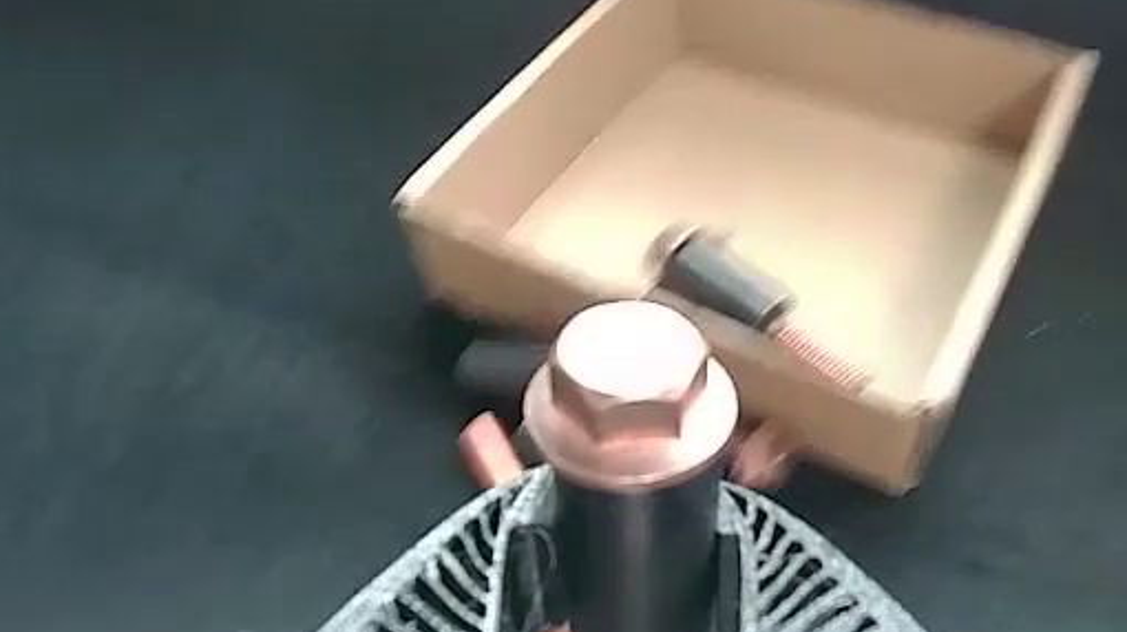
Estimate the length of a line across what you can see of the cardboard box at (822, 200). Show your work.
Actual size ≈ 16.7 cm
Endpoints: (518, 73), (1009, 279)
Size in pixels = √((1009 - 518)² + (279 - 73)²) = 532 px
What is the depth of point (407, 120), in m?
0.38
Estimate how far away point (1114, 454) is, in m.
0.28
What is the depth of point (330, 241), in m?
0.34
